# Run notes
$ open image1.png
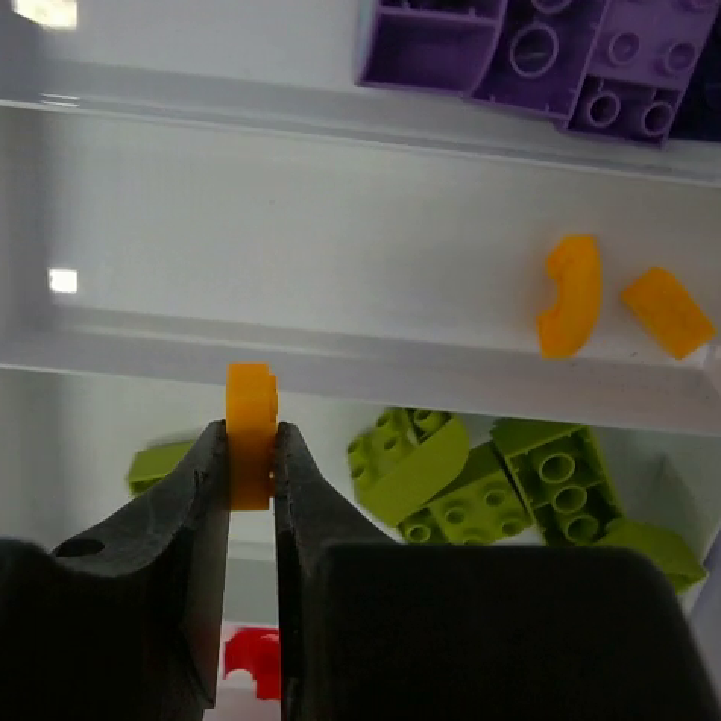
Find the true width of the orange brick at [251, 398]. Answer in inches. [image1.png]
Approx. 0.4 inches.
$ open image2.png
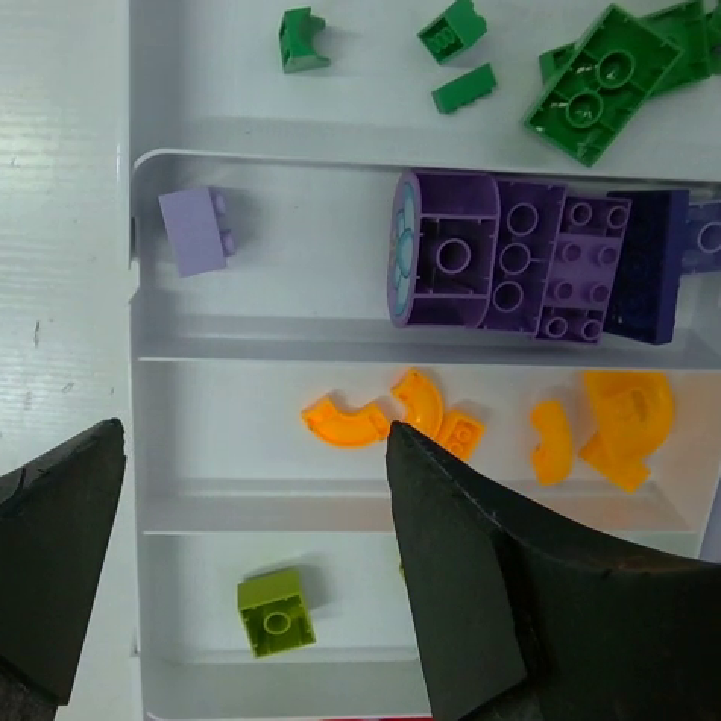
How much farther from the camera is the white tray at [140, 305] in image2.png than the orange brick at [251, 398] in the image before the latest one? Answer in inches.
4.6 inches.
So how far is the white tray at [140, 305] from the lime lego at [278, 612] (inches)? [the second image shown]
Approx. 6.3 inches.
